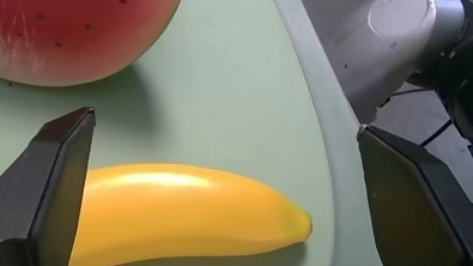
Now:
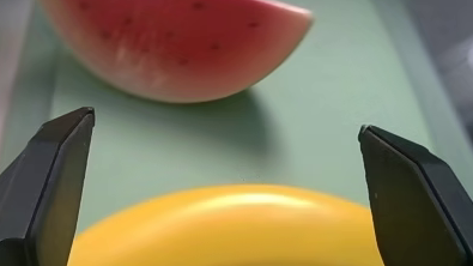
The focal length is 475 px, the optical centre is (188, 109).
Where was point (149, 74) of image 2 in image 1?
[25, 60]
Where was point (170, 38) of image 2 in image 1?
[41, 20]
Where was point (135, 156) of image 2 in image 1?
[19, 146]
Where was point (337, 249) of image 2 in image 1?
[217, 222]
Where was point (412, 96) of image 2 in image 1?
[298, 62]
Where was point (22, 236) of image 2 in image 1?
on the gripper
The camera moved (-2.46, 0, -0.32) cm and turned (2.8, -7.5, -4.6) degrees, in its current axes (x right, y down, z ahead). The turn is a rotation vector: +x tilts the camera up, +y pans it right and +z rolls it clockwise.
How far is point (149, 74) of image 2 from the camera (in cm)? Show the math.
In image 1: (25, 60)
Lens distortion: small
Without the rotation = (25, 60) rotated by (-2.8, 7.5, 4.6) degrees = (96, 75)
Parallax in x = 96 - 149 = -53 px
Pixels from centre = 96 - 188 = -92 px
Depth = (focal length * move right - pixels from centre * move ahead) / parallax = (475 * (-2.46) - (-92) * (-0.32)) / (-53) = (-1168.5 - 29.44) / (-53) = -1197.94 / (-53) = 22.6 cm
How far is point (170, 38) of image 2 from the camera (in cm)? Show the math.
In image 1: (41, 20)
Lens distortion: small
Without the rotation = (41, 20) rotated by (-2.8, 7.5, 4.6) degrees = (114, 38)
Parallax in x = 114 - 170 = -56 px
Pixels from centre = 114 - 188 = -74 px
Depth = (focal length * move right - pixels from centre * move ahead) / parallax = (475 * (-2.46) - (-74) * (-0.32)) / (-56) = (-1168.5 - 23.68) / (-56) = -1192.18 / (-56) = 21.3 cm
